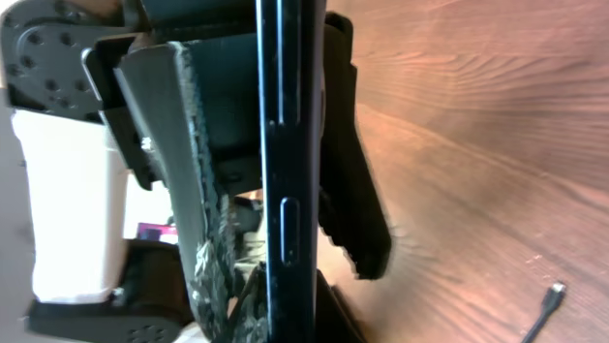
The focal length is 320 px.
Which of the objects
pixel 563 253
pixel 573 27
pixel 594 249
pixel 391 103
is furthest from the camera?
pixel 391 103

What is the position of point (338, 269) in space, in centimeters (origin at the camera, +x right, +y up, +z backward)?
(7.1, -20.7, -66.6)

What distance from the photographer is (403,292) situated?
49.1 cm

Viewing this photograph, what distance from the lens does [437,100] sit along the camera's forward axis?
50.4cm

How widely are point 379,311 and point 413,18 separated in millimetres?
540

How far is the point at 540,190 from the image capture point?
13.45 inches

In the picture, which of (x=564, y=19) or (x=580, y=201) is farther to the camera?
(x=564, y=19)

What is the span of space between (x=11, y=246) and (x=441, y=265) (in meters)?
4.220

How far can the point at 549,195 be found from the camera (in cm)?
33.3

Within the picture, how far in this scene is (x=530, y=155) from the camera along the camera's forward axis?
0.358m

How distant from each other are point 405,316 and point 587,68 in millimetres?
385

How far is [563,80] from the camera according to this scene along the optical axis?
34.2 cm

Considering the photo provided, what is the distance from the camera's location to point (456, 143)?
1.490ft

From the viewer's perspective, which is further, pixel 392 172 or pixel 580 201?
pixel 392 172

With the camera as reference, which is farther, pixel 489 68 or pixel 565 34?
pixel 489 68

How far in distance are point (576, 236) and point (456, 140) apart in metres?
0.191

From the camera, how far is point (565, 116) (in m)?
0.334

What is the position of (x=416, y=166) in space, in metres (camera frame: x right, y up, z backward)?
(0.184, 0.009, -0.518)

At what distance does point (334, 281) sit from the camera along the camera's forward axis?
669 mm

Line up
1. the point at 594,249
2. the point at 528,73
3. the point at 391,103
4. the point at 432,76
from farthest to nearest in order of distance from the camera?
the point at 391,103
the point at 432,76
the point at 528,73
the point at 594,249

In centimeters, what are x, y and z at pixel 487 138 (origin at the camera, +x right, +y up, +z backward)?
(23.9, 4.4, -41.1)

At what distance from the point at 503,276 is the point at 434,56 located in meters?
0.358

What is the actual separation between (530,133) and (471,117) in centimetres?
8.8
